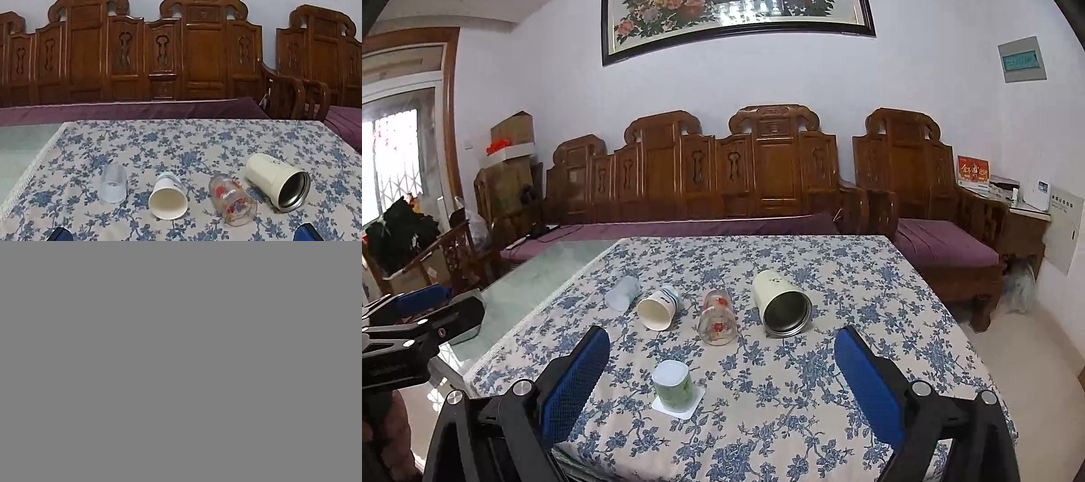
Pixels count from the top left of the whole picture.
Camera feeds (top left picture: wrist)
Q: 4 centimetres of clearance, enough for the cream steel-lined tumbler near [278, 181]? (yes/no)
A: No
Q: The cream steel-lined tumbler near [278, 181] is how far from the camera?
A: Maybe 49.8 centimetres.
Q: If you stretched a string from the cream steel-lined tumbler near [278, 181] straight to the white paper cup near [168, 197], how long would it be?
A: Best guess: 21.1 centimetres.
Q: How far off is the carved wooden sofa near [114, 63] from whoever took this picture?
A: The depth is 152.6 centimetres.
Q: Find the depth of the white paper cup near [168, 197].
A: The white paper cup near [168, 197] sits about 49.3 centimetres away.
